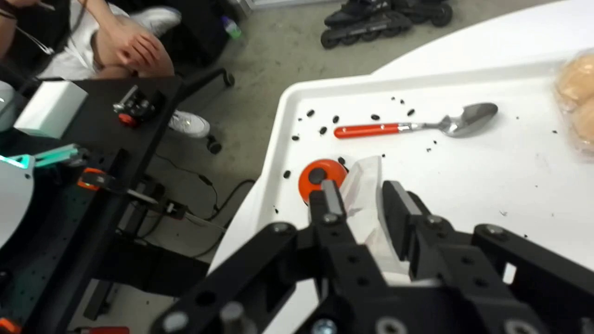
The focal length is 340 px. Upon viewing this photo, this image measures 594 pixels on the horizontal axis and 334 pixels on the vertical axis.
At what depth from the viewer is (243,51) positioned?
6.504 ft

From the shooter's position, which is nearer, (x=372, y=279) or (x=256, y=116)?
(x=372, y=279)

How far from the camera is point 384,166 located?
432mm

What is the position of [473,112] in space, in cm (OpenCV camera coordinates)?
(20.1, -6.2, 38.9)

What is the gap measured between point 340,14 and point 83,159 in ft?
4.473

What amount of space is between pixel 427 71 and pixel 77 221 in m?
0.498

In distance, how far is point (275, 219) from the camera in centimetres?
46.1

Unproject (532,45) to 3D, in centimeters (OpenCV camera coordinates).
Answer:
(28.7, -14.9, 41.5)

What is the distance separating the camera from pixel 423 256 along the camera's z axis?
113mm

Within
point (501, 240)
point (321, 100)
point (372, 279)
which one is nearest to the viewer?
point (372, 279)

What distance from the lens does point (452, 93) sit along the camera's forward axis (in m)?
0.432

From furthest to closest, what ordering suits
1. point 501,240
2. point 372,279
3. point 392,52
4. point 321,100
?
point 392,52 > point 321,100 > point 501,240 > point 372,279

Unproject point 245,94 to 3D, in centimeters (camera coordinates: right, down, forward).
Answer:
(-27.2, -38.8, 180.7)

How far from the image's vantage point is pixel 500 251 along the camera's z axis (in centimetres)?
11.2

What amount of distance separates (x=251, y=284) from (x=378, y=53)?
1598mm

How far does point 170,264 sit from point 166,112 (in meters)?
0.293

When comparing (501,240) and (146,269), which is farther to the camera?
(146,269)

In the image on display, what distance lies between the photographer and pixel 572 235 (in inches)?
12.61

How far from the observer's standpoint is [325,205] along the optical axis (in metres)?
0.142

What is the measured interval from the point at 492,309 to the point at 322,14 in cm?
197.0

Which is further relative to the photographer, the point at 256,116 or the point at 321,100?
the point at 256,116

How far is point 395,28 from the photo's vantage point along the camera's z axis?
1.482 m

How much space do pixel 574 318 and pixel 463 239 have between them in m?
0.036
